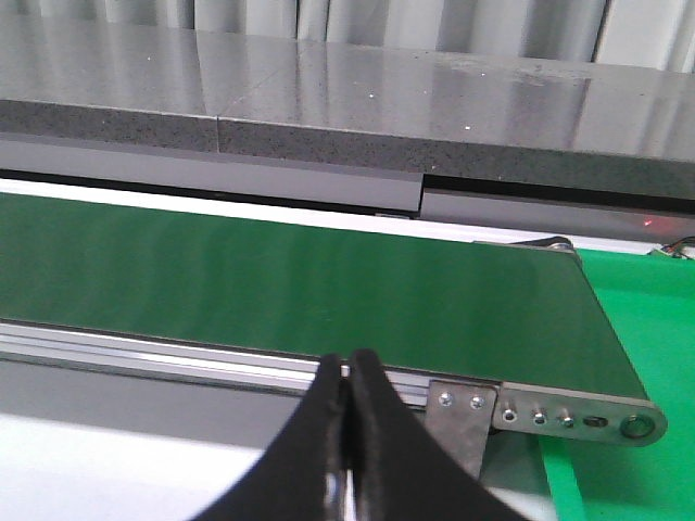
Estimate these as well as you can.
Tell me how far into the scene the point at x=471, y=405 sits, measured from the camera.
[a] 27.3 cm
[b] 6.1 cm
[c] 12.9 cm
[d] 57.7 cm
a
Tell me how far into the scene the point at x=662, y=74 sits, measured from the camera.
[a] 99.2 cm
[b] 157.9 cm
a
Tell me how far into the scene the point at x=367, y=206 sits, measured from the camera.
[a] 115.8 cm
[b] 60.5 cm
b
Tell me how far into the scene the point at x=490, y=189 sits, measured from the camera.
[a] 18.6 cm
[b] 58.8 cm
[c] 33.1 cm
b
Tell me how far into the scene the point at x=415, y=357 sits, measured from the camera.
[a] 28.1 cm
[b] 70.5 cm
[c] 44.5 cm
a
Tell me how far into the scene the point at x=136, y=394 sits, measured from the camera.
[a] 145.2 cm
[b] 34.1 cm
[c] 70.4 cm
b
